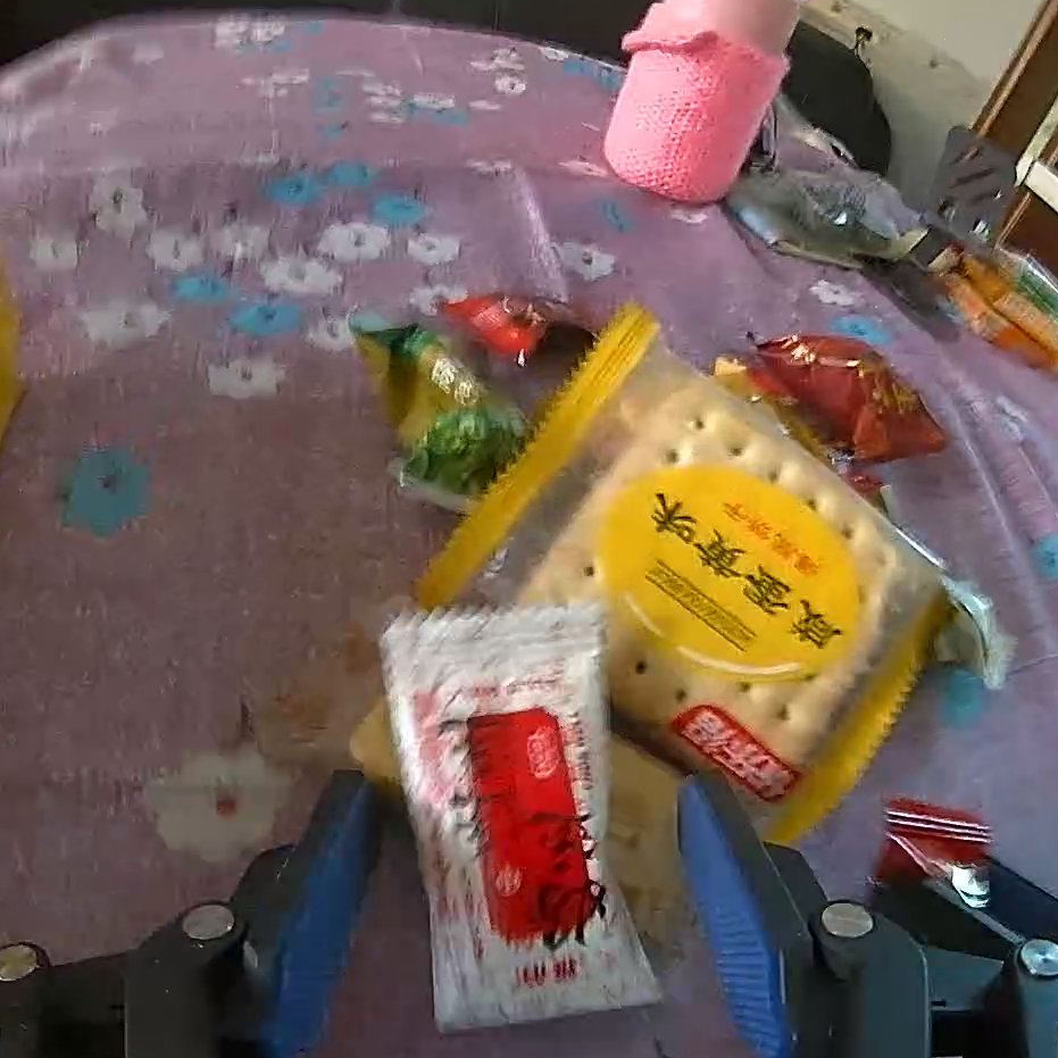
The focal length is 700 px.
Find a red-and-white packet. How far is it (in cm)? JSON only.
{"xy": [497, 701], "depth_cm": 11.9}
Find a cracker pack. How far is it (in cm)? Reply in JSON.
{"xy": [775, 619], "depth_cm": 13.4}
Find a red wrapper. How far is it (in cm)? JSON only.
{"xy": [838, 378], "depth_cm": 21.9}
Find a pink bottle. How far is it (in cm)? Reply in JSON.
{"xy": [706, 71], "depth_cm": 26.5}
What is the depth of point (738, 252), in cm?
30.2
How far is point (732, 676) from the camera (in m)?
0.133
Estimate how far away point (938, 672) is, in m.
0.188
